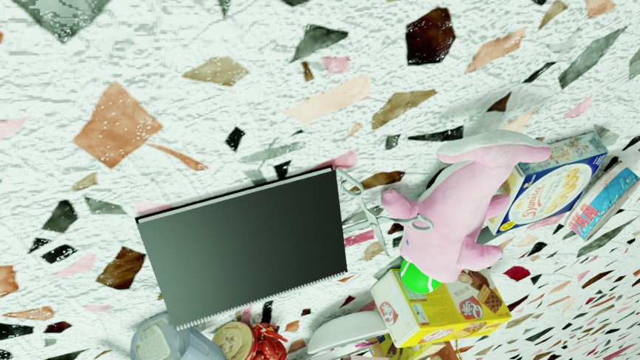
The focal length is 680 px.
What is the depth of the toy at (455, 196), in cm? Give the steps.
Endpoints: (508, 130), (435, 279)
Physical span ≈ 20.5 cm
Span in the image = √((508 - 435)² + (279 - 130)²) = 166 px
Distance = focal length · physical span / span in the image = 680 · 20.5 / 166 = 84.0 cm
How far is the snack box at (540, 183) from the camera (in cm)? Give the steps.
Endpoints: (486, 223), (607, 149)
Physical span ≈ 20.1 cm
Span in the image = √((607 - 486)² + (223 - 149)²) = 142 px
Distance = focal length · physical span / span in the image = 680 · 20.1 / 142 = 96.3 cm
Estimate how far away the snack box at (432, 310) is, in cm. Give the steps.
Endpoints: (377, 311), (498, 292)
Physical span ≈ 19.9 cm
Span in the image = √((498 - 377)² + (311 - 292)²) = 122 px
Distance = focal length · physical span / span in the image = 680 · 19.9 / 122 = 110.9 cm
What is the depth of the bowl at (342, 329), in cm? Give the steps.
Endpoints: (307, 344), (385, 323)
Physical span ≈ 12.9 cm
Span in the image = √((385 - 307)² + (344 - 323)²) = 81 px
Distance = focal length · physical span / span in the image = 680 · 12.9 / 81 = 108.3 cm
